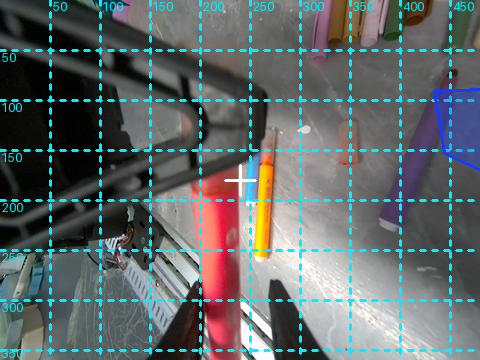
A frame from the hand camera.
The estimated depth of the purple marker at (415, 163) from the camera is 6 inches.
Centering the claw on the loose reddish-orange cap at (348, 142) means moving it 4 inches right and 1 inch up.
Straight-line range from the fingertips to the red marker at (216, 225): 2 inches.
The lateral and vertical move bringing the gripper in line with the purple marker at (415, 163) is 5 inches right and 1 inch up.
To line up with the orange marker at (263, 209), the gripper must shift right.
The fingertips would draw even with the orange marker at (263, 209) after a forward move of 5 inches.
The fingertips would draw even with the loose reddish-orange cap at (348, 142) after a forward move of 4 inches.
